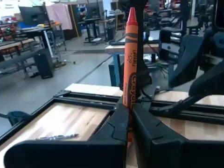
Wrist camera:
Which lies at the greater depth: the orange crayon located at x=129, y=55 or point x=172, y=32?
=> point x=172, y=32
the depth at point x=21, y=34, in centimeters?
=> 369.8 cm
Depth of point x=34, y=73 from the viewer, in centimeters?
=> 373.1 cm
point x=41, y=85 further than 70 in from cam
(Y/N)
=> Y
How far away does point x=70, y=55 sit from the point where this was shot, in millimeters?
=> 5057 mm
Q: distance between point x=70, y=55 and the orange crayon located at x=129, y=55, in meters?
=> 5.227 m
